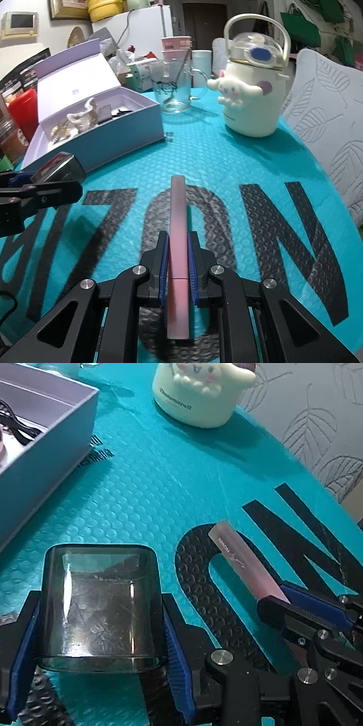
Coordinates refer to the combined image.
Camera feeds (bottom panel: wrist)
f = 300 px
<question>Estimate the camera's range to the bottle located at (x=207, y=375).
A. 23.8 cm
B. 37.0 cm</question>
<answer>A</answer>
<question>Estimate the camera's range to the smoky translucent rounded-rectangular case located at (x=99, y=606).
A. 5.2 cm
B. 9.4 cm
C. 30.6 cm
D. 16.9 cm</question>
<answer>B</answer>
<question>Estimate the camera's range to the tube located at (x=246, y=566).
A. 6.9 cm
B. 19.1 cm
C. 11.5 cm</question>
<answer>B</answer>
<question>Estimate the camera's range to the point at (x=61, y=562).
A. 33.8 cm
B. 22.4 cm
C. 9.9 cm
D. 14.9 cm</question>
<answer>C</answer>
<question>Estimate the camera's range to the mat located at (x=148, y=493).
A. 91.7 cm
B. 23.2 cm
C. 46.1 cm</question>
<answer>B</answer>
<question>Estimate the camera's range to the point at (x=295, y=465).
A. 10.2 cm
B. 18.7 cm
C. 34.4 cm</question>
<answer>C</answer>
